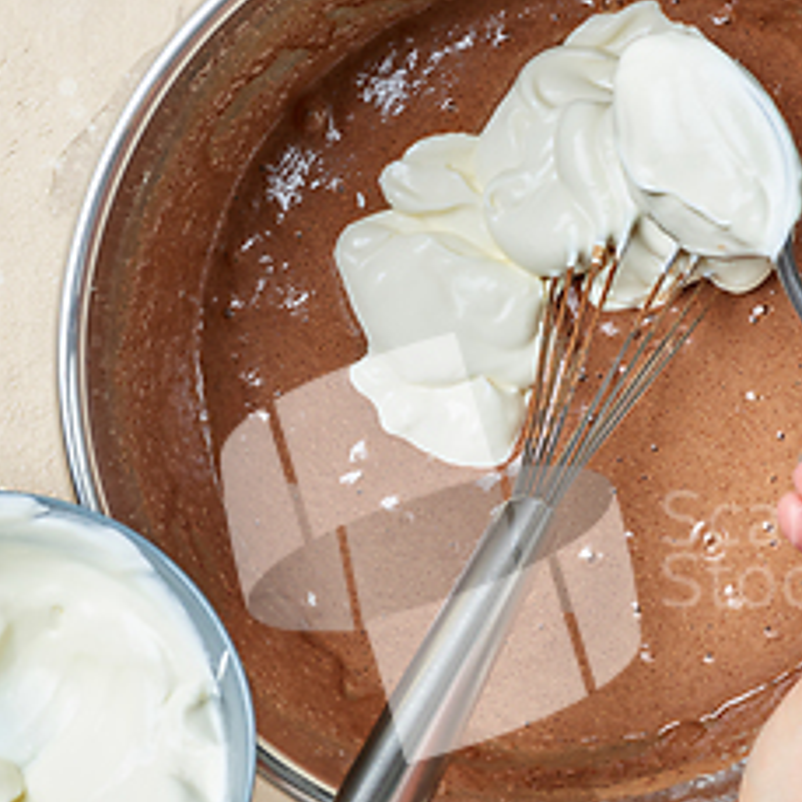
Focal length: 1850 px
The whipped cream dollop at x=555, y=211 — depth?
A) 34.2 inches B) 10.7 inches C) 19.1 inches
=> C
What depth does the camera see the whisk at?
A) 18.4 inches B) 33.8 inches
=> A
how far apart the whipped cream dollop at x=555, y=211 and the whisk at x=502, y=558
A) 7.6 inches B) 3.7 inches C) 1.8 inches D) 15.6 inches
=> B
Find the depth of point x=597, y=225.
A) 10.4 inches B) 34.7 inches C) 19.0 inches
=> C
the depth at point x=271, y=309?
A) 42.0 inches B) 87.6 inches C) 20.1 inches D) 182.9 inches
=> C
